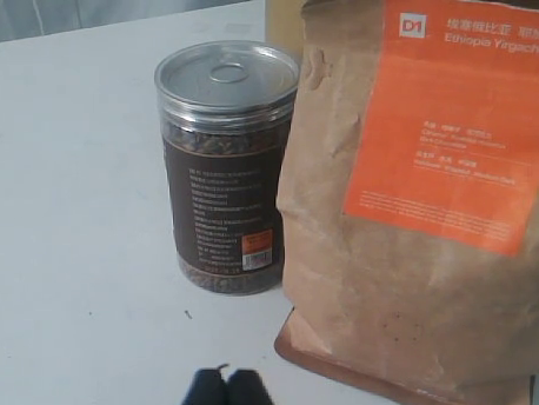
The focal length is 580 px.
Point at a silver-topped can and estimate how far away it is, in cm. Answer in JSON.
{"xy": [227, 165], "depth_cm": 27.1}
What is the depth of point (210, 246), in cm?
30.7
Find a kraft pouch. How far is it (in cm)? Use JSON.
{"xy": [432, 201], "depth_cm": 21.6}
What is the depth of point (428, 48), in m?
0.20
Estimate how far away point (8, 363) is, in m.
0.30
